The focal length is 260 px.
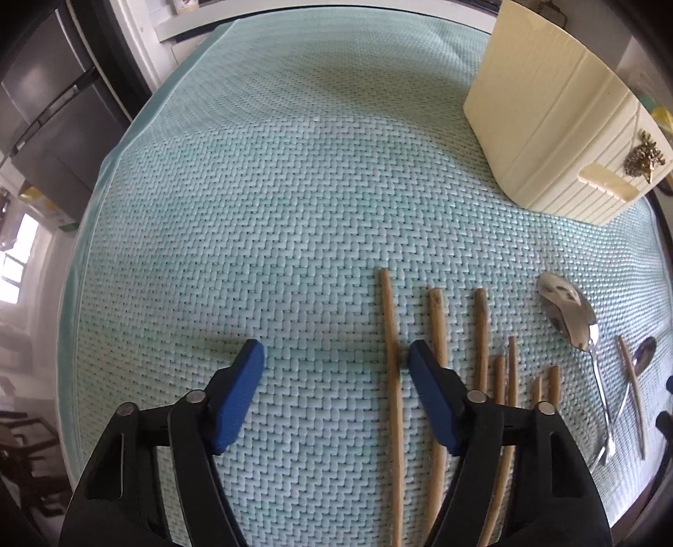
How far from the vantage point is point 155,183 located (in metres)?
0.14

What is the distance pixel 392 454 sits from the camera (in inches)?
3.79

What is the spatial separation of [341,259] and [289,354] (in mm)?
51

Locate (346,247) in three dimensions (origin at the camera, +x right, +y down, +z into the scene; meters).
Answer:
(0.006, -0.015, 0.126)

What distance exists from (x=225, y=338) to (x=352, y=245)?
7.6 centimetres

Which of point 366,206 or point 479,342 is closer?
point 479,342

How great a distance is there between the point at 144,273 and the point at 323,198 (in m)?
0.11

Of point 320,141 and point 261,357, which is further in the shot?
point 320,141

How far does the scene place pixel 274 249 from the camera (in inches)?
4.94

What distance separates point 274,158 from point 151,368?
5.52 inches

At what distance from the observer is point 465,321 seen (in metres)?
0.12

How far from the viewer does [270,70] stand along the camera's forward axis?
18.4cm

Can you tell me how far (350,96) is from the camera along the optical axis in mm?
166

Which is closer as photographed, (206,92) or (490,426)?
(490,426)

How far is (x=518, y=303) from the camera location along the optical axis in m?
0.12

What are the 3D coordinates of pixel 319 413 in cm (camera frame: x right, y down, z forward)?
(-0.7, 5.9, 10.3)

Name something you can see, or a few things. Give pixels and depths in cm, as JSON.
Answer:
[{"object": "mat", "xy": [253, 189], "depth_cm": 13.6}]

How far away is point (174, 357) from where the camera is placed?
0.358ft
